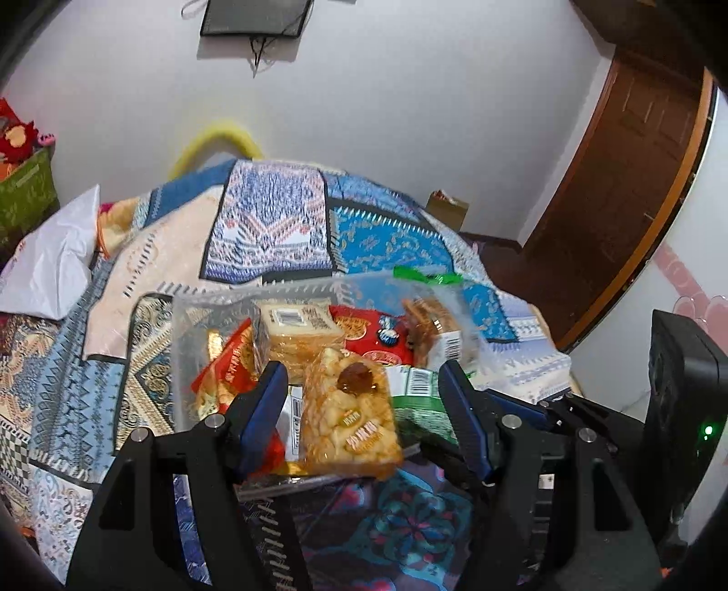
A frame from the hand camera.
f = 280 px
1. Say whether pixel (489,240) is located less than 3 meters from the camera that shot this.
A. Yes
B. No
A.
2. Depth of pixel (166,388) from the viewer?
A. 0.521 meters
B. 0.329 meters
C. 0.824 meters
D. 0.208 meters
D.
